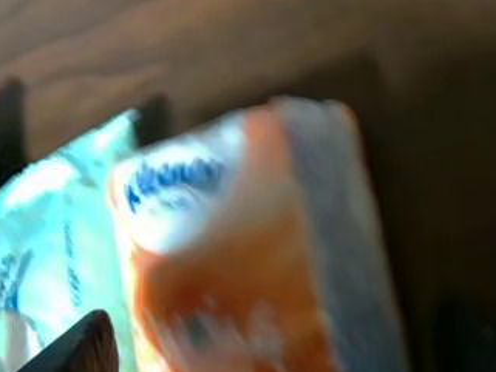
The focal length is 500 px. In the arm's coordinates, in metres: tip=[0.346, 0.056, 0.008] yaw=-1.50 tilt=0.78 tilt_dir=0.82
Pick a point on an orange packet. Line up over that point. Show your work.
Orange packet: pixel (254, 290)
Where the gripper would land: (261, 347)
Error right in the image ≈ 0.003 m
Error up in the image ≈ 0.012 m
Image right, in the arm's axes = (cos(yaw), sin(yaw)) = (cos(-1.50), sin(-1.50)) = (0.071, -0.997)
Image up, in the arm's axes = (-sin(yaw), cos(yaw)) = (0.997, 0.071)
Move = error right × image right + error up × image up = 0.003 × (0.071, -0.997) + 0.012 × (0.997, 0.071) = (0.012, -0.002) m
New position = tip + move = (0.346, 0.056) + (0.012, -0.002) = (0.358, 0.054) m
Distance to move = √(0.012² + (-0.002)²) = 0.012 m
Lined up already (within 0.02 m)? 0.012 < 0.02, so yes
